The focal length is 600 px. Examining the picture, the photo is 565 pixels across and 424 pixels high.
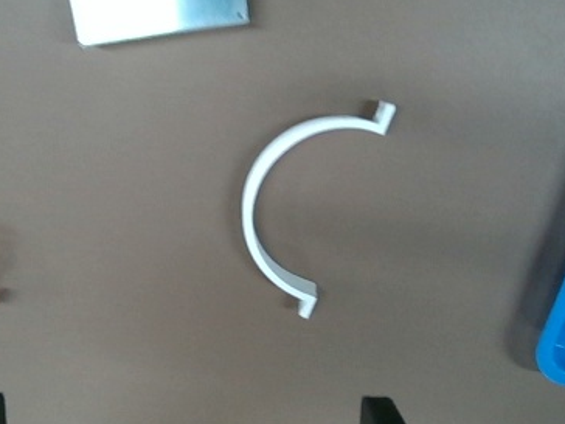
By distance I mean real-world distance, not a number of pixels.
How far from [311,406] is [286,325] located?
0.304 feet

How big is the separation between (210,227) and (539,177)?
29.1 centimetres

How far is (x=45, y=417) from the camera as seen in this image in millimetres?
581

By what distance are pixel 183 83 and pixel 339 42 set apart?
13.2cm

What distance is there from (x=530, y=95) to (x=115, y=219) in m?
0.370

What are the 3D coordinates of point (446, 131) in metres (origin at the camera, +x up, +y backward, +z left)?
(0.069, -0.527, -0.138)

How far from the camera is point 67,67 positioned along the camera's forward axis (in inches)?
19.06

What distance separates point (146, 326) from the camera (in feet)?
1.837

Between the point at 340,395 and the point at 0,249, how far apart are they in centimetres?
35.1

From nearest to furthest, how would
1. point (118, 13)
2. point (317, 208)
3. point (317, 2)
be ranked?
point (118, 13) < point (317, 2) < point (317, 208)

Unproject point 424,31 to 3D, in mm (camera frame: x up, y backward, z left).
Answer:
(147, -500, -114)

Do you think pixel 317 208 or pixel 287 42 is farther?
pixel 317 208

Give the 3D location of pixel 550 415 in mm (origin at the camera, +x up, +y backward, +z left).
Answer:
(-200, -623, -262)

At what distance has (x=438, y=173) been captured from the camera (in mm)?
537

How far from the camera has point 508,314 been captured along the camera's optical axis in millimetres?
585

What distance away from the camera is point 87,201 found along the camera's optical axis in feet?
1.704

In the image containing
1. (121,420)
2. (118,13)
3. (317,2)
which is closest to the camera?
(118,13)

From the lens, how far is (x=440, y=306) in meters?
0.577

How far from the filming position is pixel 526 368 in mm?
605

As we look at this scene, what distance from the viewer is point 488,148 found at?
534 mm

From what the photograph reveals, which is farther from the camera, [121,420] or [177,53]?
[121,420]

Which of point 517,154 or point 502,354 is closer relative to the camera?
point 517,154

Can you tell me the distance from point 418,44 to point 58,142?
31.3cm
